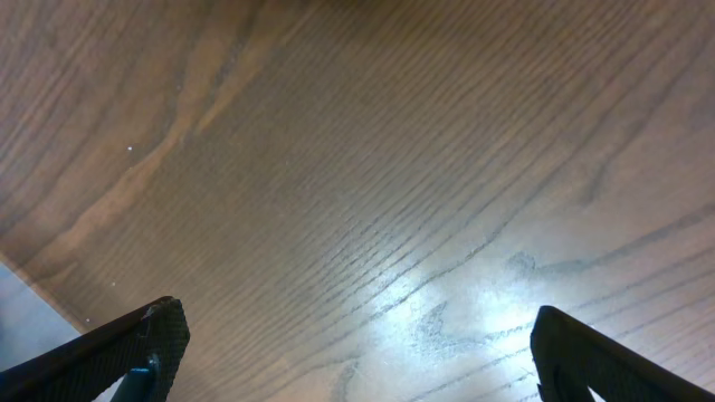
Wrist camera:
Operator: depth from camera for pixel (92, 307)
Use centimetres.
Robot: 26.7 centimetres
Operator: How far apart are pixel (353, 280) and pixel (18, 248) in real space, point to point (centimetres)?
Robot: 24.5 centimetres
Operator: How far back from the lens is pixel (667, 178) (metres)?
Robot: 0.195 metres
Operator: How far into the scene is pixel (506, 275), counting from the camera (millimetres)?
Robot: 221 millimetres
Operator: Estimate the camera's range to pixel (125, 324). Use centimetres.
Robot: 7.9 centimetres
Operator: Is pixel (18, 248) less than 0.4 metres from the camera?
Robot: yes
